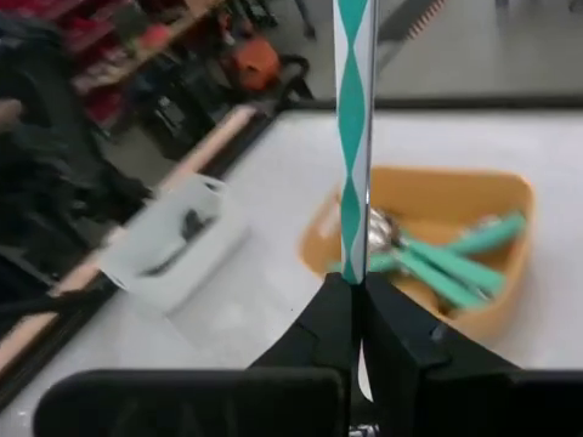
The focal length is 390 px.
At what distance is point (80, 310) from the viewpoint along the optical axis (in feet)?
2.082

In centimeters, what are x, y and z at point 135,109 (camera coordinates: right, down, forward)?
(-116.1, -81.1, 298.9)

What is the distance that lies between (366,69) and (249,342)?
412 millimetres

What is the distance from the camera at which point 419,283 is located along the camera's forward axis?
0.388 meters

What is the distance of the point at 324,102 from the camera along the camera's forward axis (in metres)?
0.741

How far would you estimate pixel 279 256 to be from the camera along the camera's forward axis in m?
0.529

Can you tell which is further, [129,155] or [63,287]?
[129,155]

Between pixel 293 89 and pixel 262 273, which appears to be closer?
pixel 262 273

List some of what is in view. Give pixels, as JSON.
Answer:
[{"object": "teal-and-white striped handle", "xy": [351, 134]}]

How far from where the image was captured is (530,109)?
49.2cm

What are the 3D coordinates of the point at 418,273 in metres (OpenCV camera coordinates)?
(0.121, 0.053, 0.368)

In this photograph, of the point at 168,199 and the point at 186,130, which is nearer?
the point at 168,199

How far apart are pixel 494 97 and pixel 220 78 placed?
2.938m

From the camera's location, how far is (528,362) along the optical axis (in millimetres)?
301

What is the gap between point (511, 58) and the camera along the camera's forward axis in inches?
81.55

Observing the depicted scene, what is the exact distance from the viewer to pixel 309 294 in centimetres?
46.0

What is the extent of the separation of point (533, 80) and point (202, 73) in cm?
220.3

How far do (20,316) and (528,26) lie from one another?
8.953 feet
